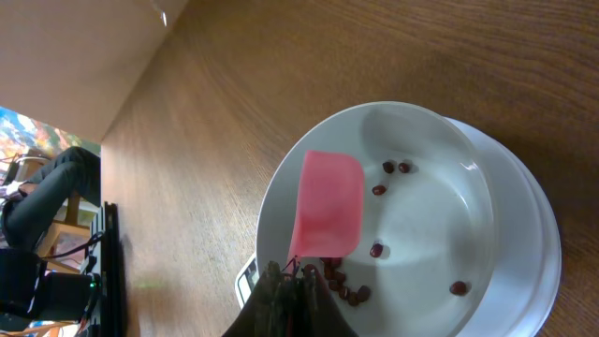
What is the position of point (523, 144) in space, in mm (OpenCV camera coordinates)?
(135, -14, 178)

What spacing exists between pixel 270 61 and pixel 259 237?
0.961 feet

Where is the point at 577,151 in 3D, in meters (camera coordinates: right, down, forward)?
(0.150, -0.009, 0.161)

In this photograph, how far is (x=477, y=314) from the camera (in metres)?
0.133

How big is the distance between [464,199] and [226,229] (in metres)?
0.255

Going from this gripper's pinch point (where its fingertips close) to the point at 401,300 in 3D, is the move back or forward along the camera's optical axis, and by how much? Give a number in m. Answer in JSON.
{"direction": "forward", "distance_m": 0.056}

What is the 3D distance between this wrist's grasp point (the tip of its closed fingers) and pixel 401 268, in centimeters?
8.5

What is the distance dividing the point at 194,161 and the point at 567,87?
1.344 feet

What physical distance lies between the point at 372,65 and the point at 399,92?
0.154 feet

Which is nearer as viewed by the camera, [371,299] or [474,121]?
[371,299]

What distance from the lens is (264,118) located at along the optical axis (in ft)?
1.192

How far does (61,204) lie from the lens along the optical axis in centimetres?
135.3

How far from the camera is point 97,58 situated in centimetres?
75.4

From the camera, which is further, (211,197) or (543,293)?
(211,197)

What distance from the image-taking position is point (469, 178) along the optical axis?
0.134 metres

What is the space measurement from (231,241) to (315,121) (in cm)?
15.5

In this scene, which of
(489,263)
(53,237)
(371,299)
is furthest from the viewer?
(53,237)

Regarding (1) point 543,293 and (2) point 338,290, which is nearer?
(1) point 543,293

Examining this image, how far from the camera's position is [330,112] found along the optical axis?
293 mm

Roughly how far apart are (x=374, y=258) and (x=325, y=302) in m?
0.109

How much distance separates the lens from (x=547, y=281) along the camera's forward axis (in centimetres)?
13.3

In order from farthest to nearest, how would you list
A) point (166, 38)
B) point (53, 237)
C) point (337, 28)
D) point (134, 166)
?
point (53, 237) > point (166, 38) > point (134, 166) > point (337, 28)

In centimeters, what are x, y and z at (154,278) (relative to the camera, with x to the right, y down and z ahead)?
(-18.9, 14.7, 40.1)

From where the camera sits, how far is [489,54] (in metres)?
0.211

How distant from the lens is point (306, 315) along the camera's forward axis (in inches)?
2.81

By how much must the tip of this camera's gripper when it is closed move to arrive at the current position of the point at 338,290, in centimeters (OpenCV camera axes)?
(2.4, 3.5, 7.7)

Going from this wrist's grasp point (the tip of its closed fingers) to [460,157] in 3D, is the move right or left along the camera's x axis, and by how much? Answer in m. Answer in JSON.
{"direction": "right", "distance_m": 0.070}
